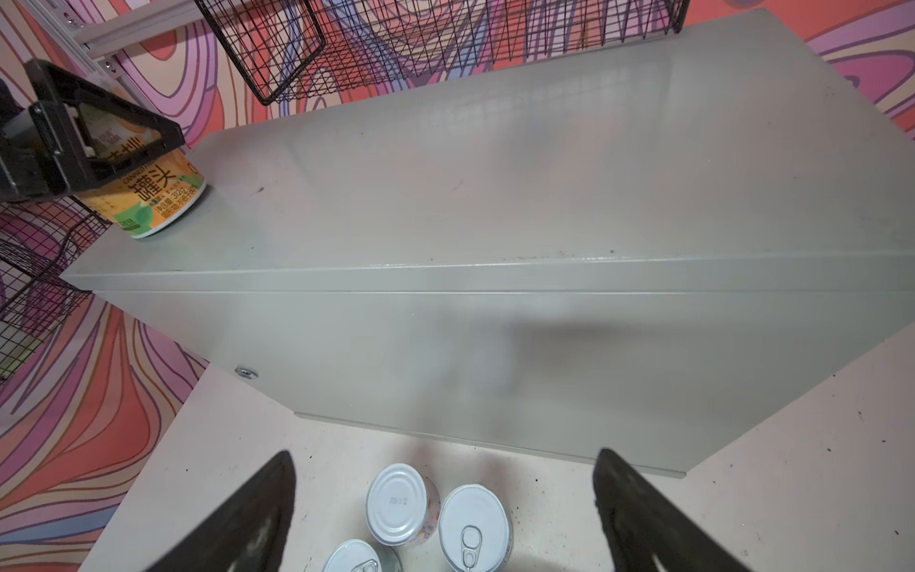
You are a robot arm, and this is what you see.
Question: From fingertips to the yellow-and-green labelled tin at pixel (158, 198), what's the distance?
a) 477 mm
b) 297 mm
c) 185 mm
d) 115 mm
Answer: b

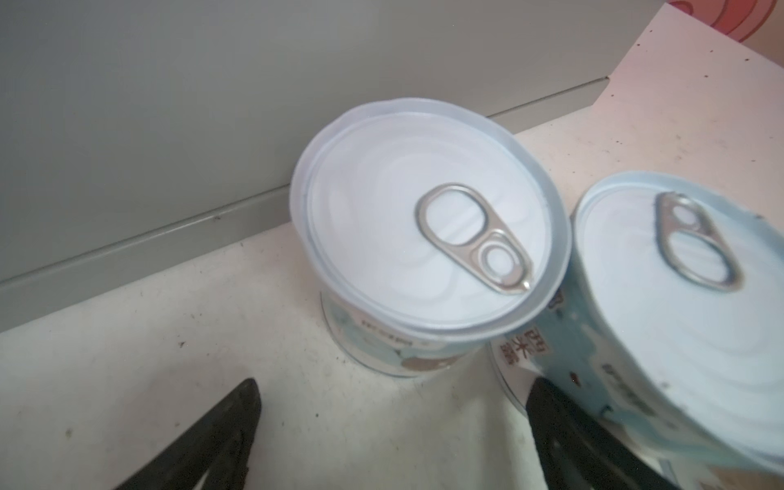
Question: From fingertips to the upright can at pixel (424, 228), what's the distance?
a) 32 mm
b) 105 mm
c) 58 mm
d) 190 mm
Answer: c

